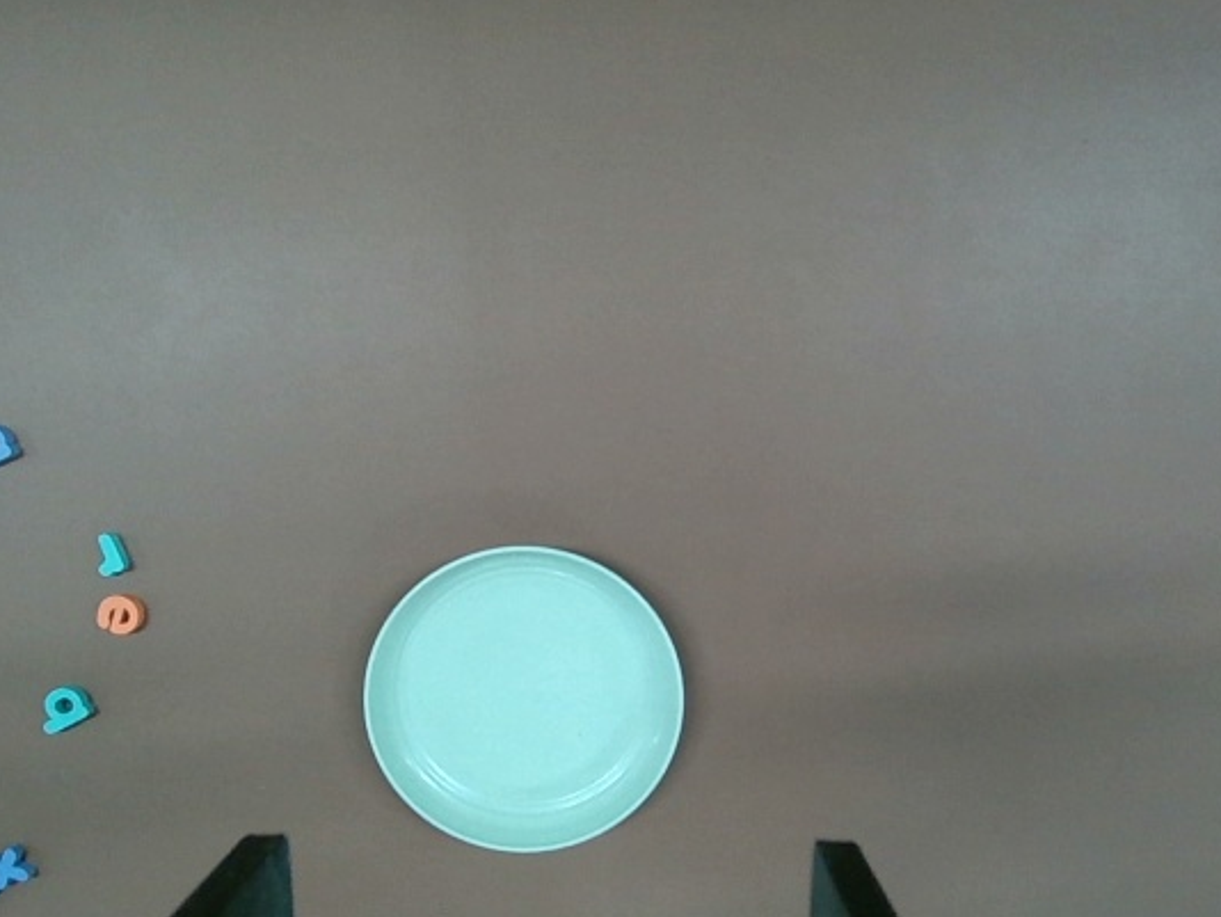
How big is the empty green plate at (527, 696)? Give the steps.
Physical span ~ 19.9 cm
Opposite edges: (364, 699), (684, 699)
Apparent span = 684 - 364 = 320 px
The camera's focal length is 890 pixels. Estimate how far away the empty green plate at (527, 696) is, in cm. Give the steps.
Distance = focal length * physical span / apparent span = 890 * 19.9 / 320 = 55.3 cm
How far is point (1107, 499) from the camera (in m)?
0.56
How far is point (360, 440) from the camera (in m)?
0.55
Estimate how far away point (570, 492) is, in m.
0.56
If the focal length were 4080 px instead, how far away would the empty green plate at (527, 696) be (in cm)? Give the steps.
Distance = focal length * physical span / apparent span = 4080 * 19.9 / 320 = 253.7 cm
